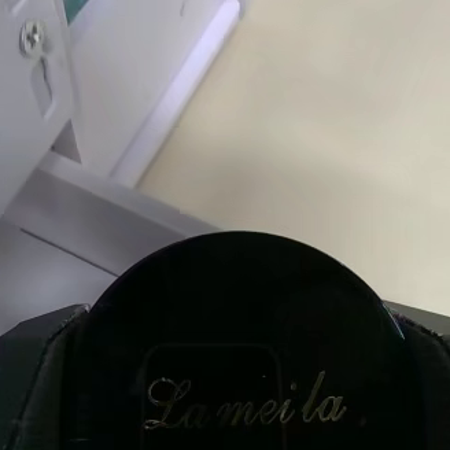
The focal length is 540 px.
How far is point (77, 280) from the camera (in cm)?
13.7
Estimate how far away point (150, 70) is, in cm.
15.8
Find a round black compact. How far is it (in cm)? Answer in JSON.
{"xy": [242, 406], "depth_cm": 7.6}
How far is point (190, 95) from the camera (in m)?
0.19
